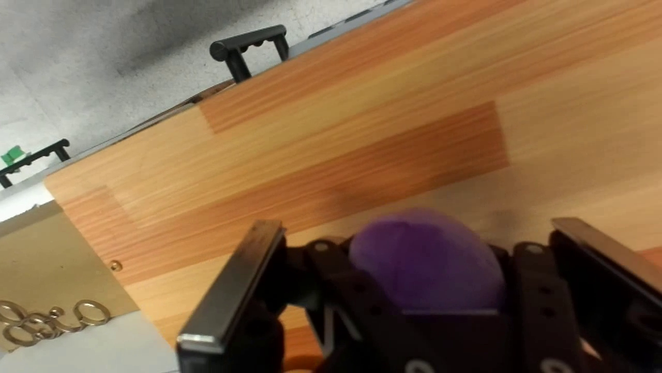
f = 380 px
(1) Roughly how far is point (512, 229) from the purple toy at (430, 264) in the actual scene?
Solution: approx. 8.4 centimeters
(2) How far into the scene is point (512, 229), counting from the camera?
Solution: approx. 17.7 centimeters
(3) Could you estimate how far the purple toy at (430, 264) is from the camera?
Solution: approx. 11.3 centimeters
(4) Between point (552, 57) and point (311, 233), how much farther out is the latter?
Solution: approx. 5.2 centimeters
(5) How far is it from point (552, 57) over to point (140, 88)?
Solution: approx. 83.9 centimeters
(6) Is it point (376, 224) or point (295, 178) that's farther from the camera?
Solution: point (295, 178)
(7) Depth reading at point (140, 88)?
Solution: approx. 80.6 centimeters
